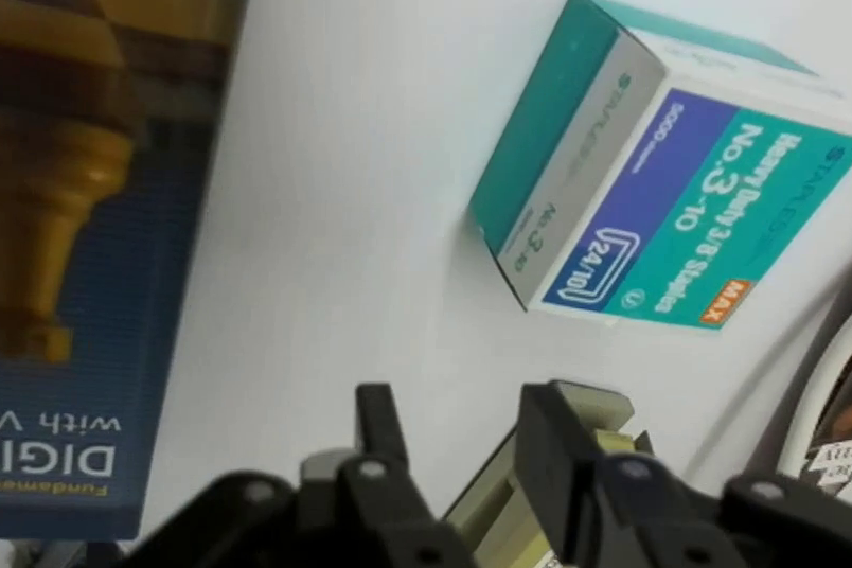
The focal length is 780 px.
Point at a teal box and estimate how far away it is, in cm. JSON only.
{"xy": [691, 193], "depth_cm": 19.8}
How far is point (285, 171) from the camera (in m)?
0.242
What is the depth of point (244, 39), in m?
0.212
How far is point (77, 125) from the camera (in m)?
0.179
